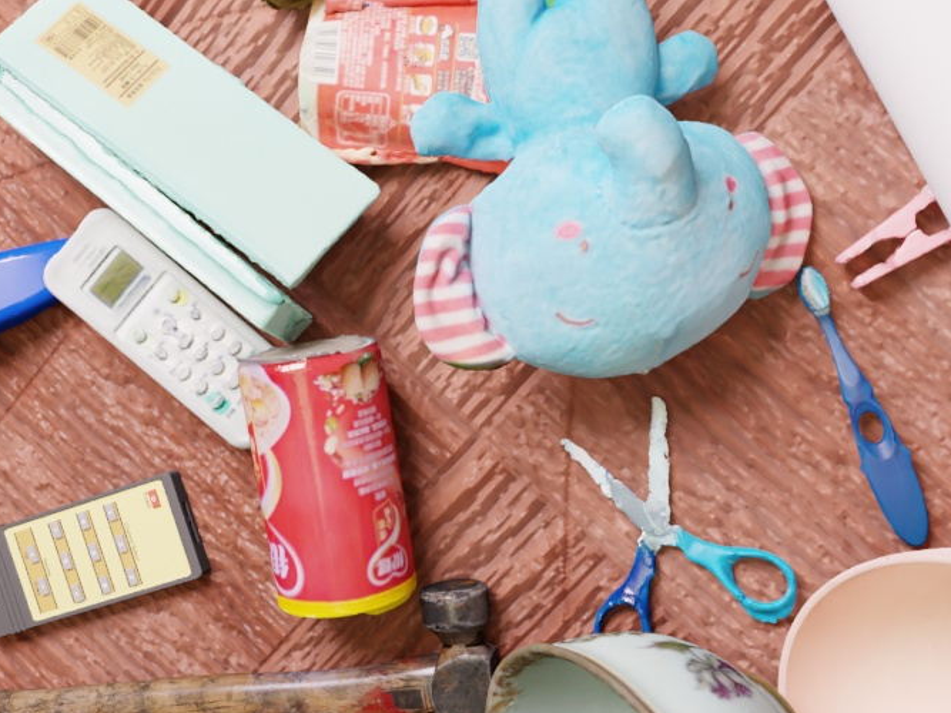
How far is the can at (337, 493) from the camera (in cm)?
60.7
